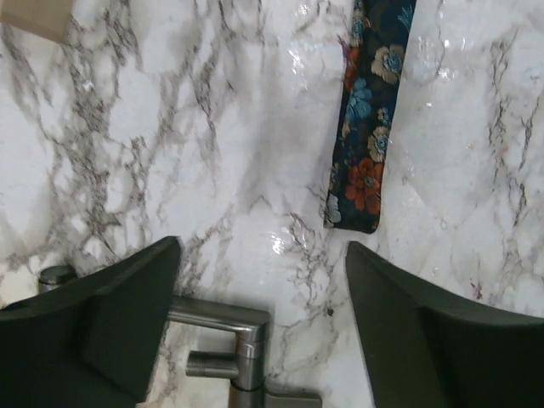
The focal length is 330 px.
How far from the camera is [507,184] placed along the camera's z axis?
0.757 ft

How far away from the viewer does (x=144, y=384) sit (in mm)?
110

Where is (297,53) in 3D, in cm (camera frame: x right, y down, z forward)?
(1.6, -10.7, 23.1)

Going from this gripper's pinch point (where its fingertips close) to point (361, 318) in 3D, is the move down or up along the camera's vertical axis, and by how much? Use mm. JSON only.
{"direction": "down", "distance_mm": 21}

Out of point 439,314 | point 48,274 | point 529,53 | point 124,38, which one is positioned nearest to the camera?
point 439,314

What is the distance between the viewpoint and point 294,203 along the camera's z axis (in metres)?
0.25

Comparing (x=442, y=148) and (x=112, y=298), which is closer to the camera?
(x=112, y=298)

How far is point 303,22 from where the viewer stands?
8.92 inches

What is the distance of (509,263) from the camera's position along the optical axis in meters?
0.24

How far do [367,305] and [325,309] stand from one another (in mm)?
163

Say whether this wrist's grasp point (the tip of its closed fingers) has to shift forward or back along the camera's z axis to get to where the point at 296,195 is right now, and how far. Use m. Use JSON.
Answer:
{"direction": "forward", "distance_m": 0.102}

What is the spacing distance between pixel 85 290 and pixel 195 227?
0.18m

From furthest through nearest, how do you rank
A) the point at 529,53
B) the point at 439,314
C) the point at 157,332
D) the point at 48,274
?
1. the point at 48,274
2. the point at 529,53
3. the point at 157,332
4. the point at 439,314

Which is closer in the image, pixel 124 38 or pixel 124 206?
pixel 124 38

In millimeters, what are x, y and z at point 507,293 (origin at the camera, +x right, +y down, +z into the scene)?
(174, 64, 246)

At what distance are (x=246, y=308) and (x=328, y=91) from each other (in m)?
0.18

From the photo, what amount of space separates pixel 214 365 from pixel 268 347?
0.04 metres

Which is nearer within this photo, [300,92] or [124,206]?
[300,92]

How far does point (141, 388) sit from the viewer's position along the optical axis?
0.11m

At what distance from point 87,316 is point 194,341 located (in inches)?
9.11

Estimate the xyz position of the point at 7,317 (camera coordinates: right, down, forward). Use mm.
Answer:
(-51, 21, 63)

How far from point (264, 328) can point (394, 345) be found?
180mm

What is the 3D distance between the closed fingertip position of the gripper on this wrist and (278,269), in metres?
0.12

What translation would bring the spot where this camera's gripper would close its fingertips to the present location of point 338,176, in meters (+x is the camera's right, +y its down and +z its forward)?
(0.045, -0.038, 0.053)

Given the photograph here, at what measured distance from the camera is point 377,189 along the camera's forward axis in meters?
0.20

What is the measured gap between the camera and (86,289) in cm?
8.7

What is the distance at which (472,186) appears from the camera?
0.23 meters
